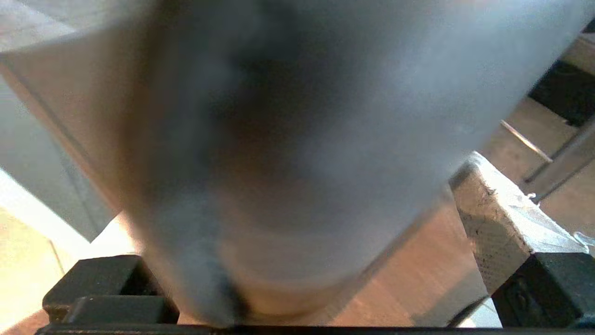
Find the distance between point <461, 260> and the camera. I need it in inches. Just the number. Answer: 35.4
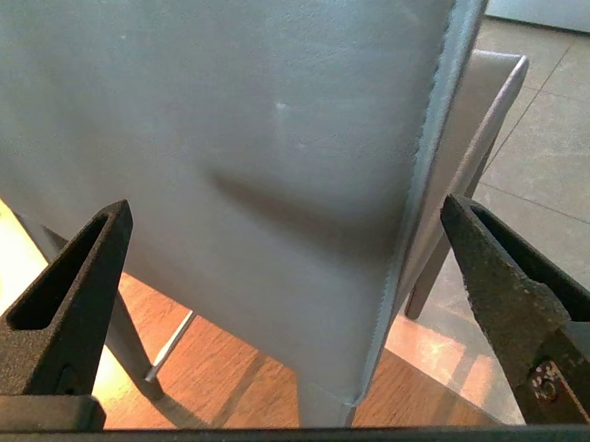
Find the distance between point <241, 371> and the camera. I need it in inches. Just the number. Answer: 30.0
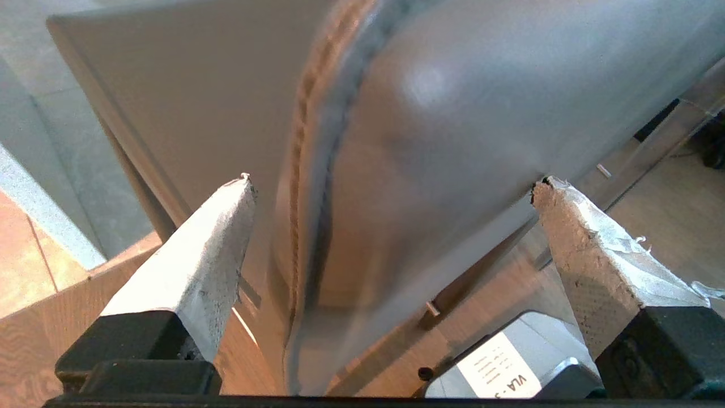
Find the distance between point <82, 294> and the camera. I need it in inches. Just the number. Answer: 28.8
